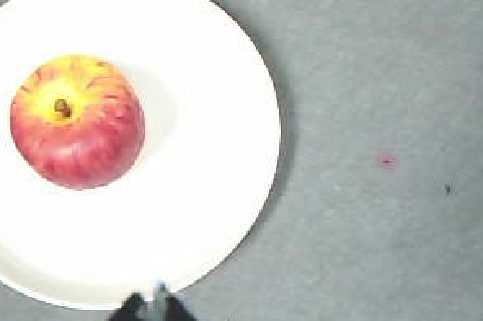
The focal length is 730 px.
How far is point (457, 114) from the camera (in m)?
0.434
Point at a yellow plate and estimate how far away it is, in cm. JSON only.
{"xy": [212, 188], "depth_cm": 43.4}
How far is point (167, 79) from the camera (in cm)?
45.0
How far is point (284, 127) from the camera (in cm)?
44.1
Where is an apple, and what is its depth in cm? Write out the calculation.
Position in the image: (77, 121)
Endpoints: (46, 62), (107, 183)
Apparent span = √((107 - 46)² + (183 - 62)²) = 136 px
True span ≈ 7.3 cm
Distance from the camera = focal length · true span / apparent span = 730 · 7.3 / 136 = 39.2 cm
